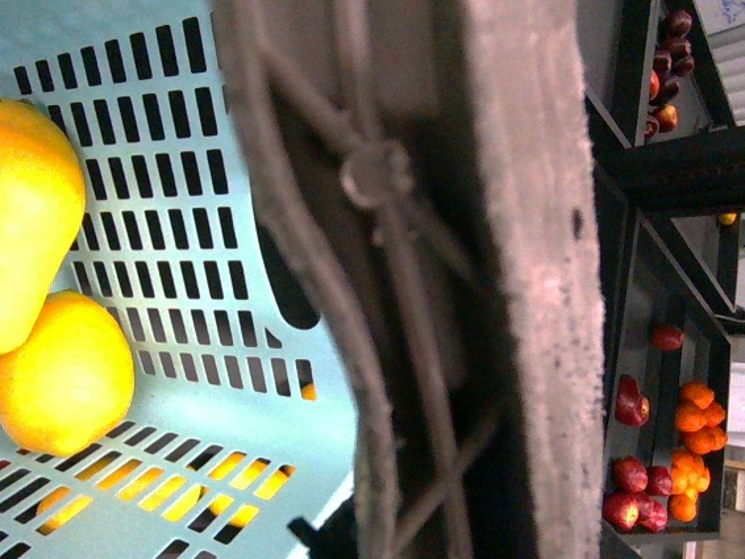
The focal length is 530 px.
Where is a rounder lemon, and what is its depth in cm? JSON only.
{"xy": [63, 386], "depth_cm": 25.3}
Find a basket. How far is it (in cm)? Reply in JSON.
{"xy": [169, 251], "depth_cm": 27.1}
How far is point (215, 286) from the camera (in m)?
0.275
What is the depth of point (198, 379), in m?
0.301
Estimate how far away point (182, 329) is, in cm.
29.0
